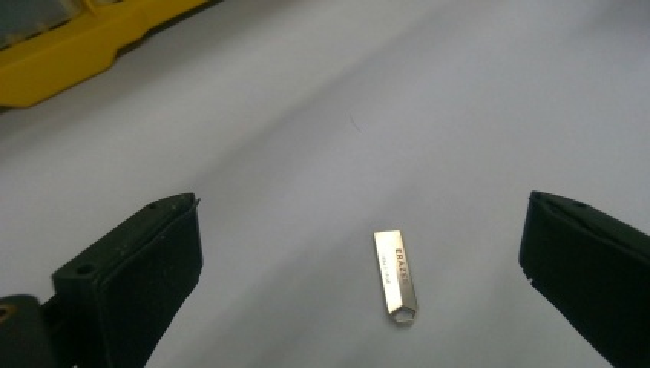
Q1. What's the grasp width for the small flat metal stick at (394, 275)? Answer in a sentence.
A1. To grasp the small flat metal stick at (394, 275), the gripper must open about 0.012 m.

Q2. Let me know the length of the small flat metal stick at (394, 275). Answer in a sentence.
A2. The estimated length of the small flat metal stick at (394, 275) is 0.038 m.

